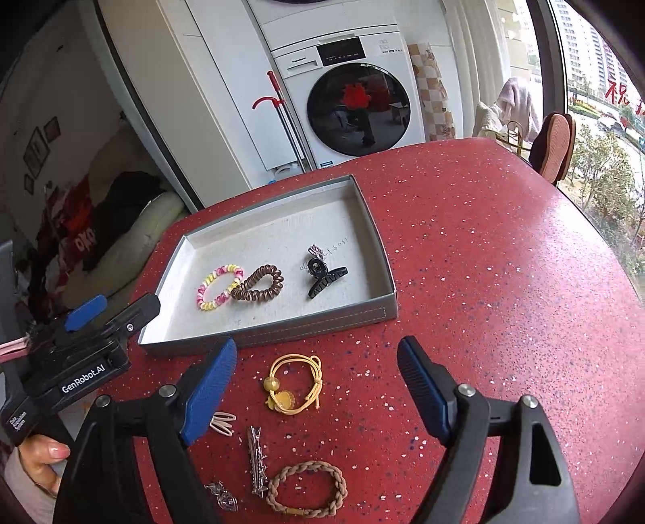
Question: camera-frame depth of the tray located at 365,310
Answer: 19.0 cm

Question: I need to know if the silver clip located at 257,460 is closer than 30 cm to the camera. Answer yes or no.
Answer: yes

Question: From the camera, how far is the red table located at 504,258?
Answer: 19.8 cm

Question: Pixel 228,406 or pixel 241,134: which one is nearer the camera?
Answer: pixel 228,406

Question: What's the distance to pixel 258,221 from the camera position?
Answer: 36.5 cm

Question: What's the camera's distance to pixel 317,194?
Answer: 33.8 cm

